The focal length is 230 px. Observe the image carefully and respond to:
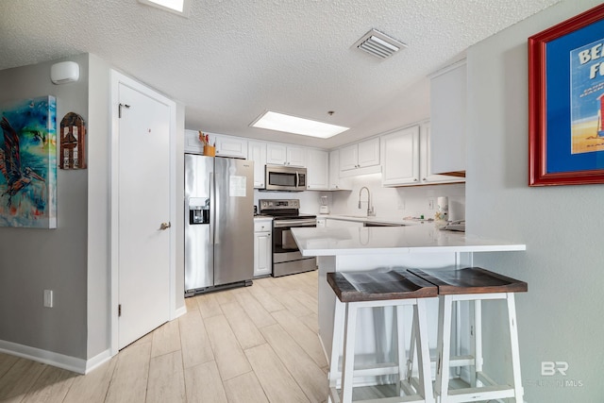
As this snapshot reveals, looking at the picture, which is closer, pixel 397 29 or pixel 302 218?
pixel 397 29

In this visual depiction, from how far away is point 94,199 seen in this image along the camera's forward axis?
1.60 meters

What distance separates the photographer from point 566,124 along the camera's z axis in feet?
3.47

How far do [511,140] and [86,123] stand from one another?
2668 millimetres

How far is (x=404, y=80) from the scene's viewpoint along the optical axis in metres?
1.89

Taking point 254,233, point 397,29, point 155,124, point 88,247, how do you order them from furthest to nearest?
point 254,233, point 155,124, point 88,247, point 397,29

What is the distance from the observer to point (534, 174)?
117cm

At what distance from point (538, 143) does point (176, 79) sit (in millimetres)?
2427

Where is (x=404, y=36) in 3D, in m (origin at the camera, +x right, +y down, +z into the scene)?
(0.61, -0.99, 1.38)

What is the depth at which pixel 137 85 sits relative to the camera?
1.84m

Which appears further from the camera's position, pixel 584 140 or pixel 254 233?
pixel 254 233

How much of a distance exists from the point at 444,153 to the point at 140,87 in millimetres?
2427

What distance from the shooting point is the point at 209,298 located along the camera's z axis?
2723mm

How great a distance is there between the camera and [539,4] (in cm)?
114

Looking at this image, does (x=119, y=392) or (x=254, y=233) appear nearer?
(x=119, y=392)

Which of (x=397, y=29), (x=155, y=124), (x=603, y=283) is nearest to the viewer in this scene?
(x=603, y=283)

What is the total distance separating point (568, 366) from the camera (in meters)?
1.07

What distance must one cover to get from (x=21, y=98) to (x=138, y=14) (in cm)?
130

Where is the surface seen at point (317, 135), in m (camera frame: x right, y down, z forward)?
(0.24, -1.03, 3.59)

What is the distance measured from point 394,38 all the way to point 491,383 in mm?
2012

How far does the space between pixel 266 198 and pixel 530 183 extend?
3387 mm

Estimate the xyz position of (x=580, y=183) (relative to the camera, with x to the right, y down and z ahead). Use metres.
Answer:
(1.25, -0.08, 1.03)

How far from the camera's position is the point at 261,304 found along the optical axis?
101 inches
